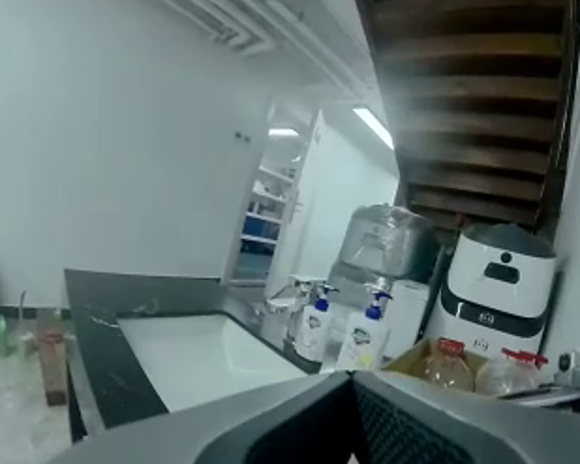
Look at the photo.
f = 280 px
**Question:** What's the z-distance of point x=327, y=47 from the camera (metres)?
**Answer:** It's about 2.26 meters away.

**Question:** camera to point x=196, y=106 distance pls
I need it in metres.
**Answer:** I'd say 2.46 meters.

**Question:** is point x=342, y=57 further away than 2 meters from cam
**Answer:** yes

